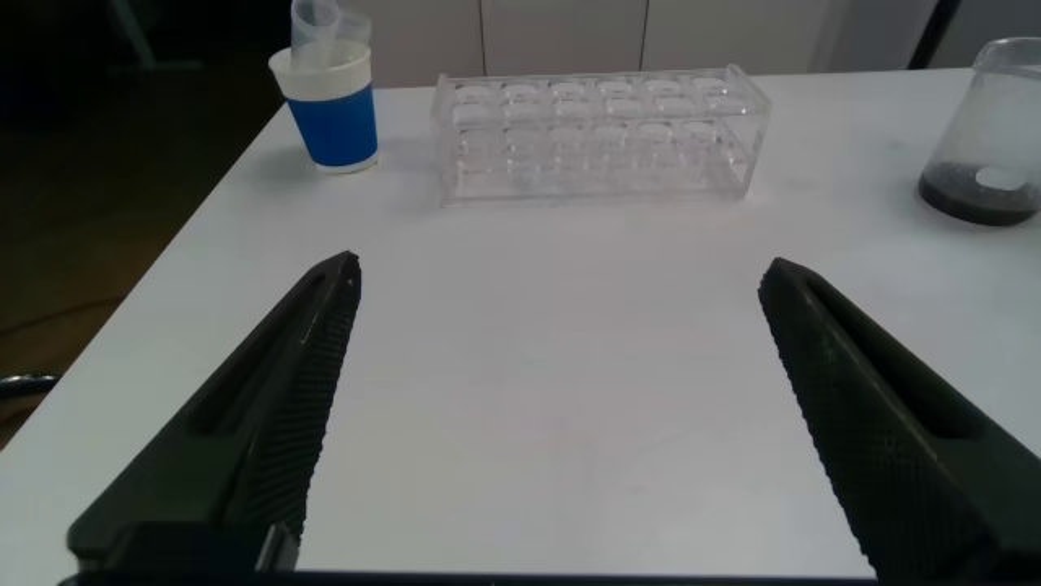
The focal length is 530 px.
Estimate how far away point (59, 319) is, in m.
1.47
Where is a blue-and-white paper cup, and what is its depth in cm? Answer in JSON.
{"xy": [327, 95], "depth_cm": 40.2}
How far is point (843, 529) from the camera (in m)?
0.22
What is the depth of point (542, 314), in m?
0.32
